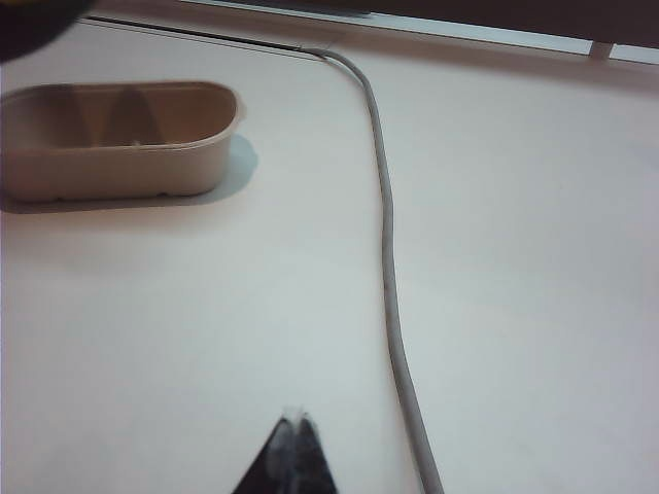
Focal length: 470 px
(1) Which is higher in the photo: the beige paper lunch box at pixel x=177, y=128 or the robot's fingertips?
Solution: the beige paper lunch box at pixel x=177, y=128
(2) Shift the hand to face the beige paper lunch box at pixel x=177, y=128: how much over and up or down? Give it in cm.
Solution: left 12.0cm, up 1.4cm
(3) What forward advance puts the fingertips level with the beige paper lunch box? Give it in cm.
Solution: 31.3cm
